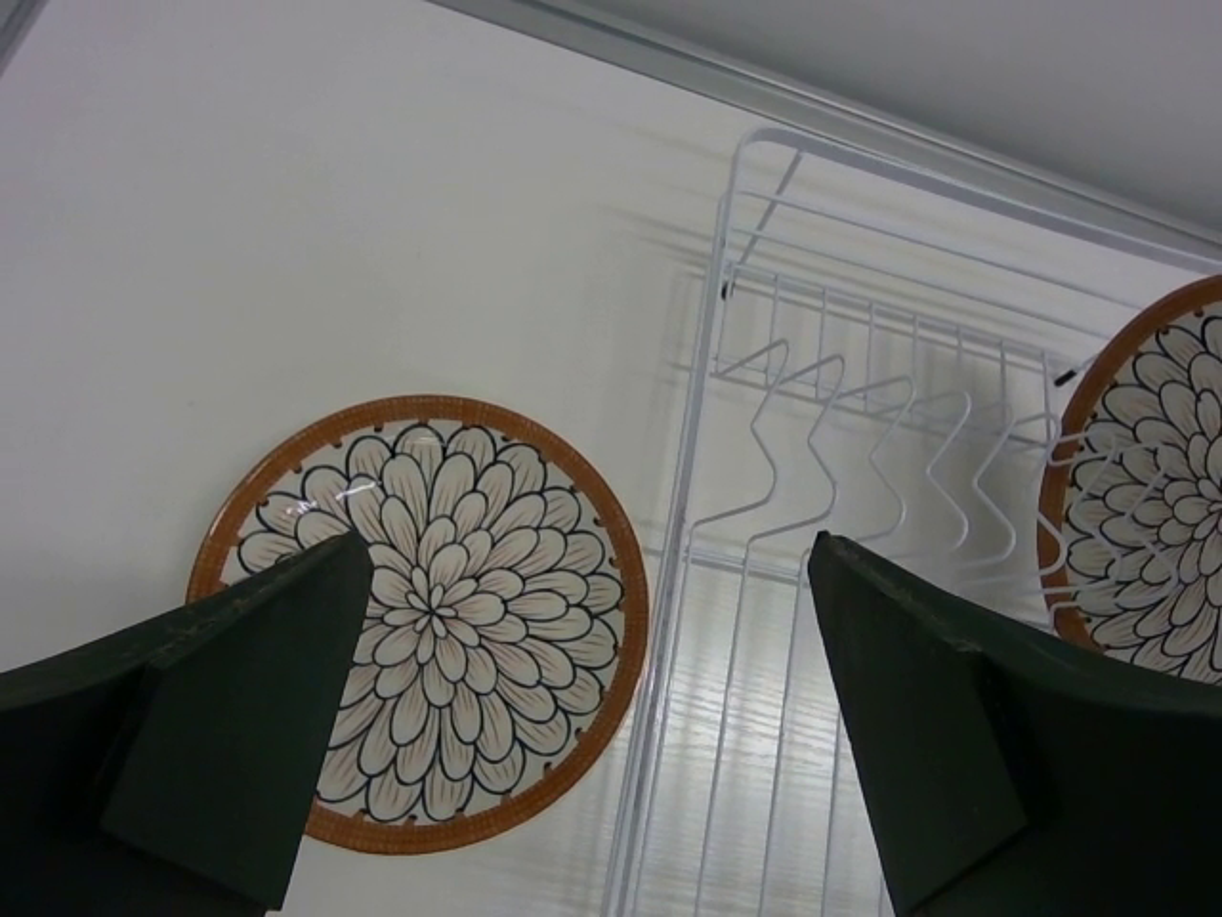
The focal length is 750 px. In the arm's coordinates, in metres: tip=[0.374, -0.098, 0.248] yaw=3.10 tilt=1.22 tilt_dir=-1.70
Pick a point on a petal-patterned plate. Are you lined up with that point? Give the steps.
Petal-patterned plate: pixel (499, 660)
Going straight down, the gripper lands at: (492, 654)
Offset right in the picture ≈ 0.003 m
Offset up in the picture ≈ -0.002 m
Picture right, in the arm's axes = (cos(yaw), sin(yaw)) = (cos(3.10), sin(3.10)) = (-0.999, 0.042)
Picture up, in the arm's axes = (-sin(yaw), cos(yaw)) = (-0.042, -0.999)
Move = offset right × picture right + offset up × picture up = 0.003 × (-0.999, 0.042) + (-0.002) × (-0.042, -0.999) = (-0.003, 0.002) m
Goal = tip + move = (0.374, -0.098) + (-0.003, 0.002) = (0.371, -0.096) m
Distance to move = √((-0.003)² + 0.002²) = 0.004 m
Lined up (within 0.02 m)? 0.004 < 0.02, so yes
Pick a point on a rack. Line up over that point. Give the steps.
Rack: pixel (884, 367)
Going straight down, the gripper lands at: (492, 654)
Offset right in the picture ≈ 0.236 m
Offset up in the picture ≈ 0.177 m
Picture right, in the arm's axes = (cos(yaw), sin(yaw)) = (cos(3.10), sin(3.10)) = (-0.999, 0.042)
Picture up, in the arm's axes = (-sin(yaw), cos(yaw)) = (-0.042, -0.999)
Move = offset right × picture right + offset up × picture up = 0.236 × (-0.999, 0.042) + 0.177 × (-0.042, -0.999) = (-0.243, -0.167) m
Goal = tip + move = (0.374, -0.098) + (-0.243, -0.167) = (0.131, -0.265) m
Distance to move = √((-0.243)² + (-0.167)²) = 0.295 m
Lined up already (within 0.02 m)? 0.295 ≥ 0.02, so no
